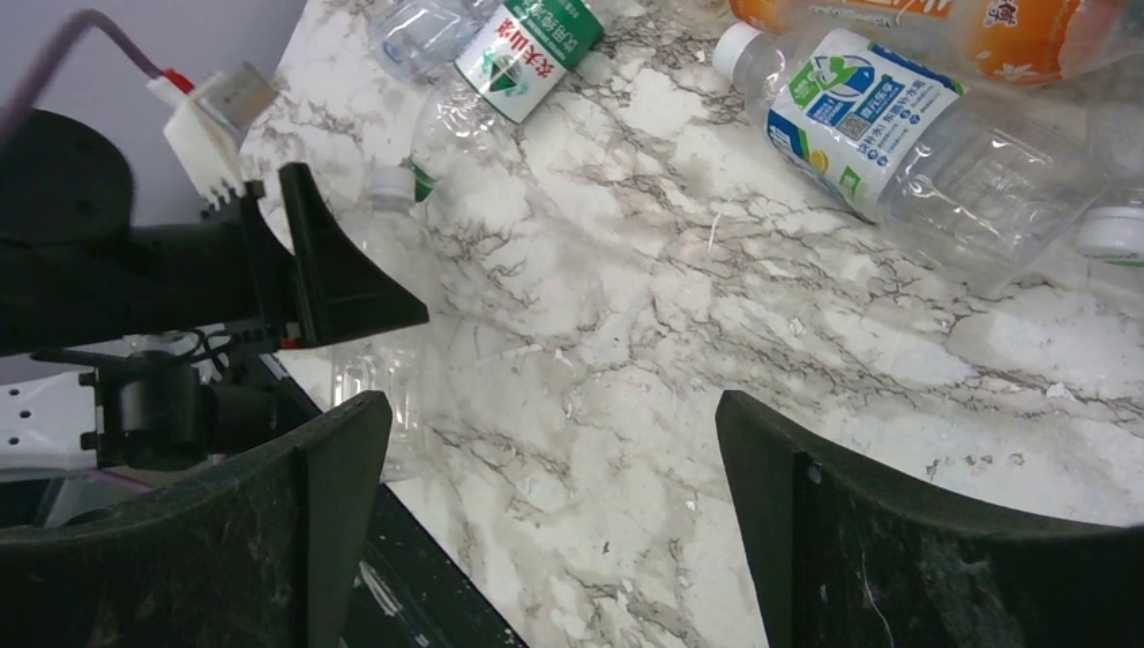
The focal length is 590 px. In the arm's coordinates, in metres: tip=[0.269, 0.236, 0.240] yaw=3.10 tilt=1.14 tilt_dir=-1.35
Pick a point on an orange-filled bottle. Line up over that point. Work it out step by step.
Orange-filled bottle: pixel (1031, 41)
Spot straight below the gripper: (754, 421)
Offset right in the picture ≈ 0.138 m
Offset up in the picture ≈ 0.143 m
Picture right, in the arm's axes = (cos(yaw), sin(yaw)) = (cos(3.10), sin(3.10)) = (-0.999, 0.042)
Picture up, in the arm's axes = (-sin(yaw), cos(yaw)) = (-0.042, -0.999)
Move = offset right · picture right + offset up · picture up = 0.138 · (-0.999, 0.042) + 0.143 · (-0.042, -0.999) = (-0.144, -0.137) m
New position = tip + move = (0.269, 0.236) + (-0.144, -0.137) = (0.125, 0.099) m
Length of the move = √((-0.144)² + (-0.137)²) = 0.199 m
Lined up already (within 0.02 m)? 0.199 ≥ 0.02, so no
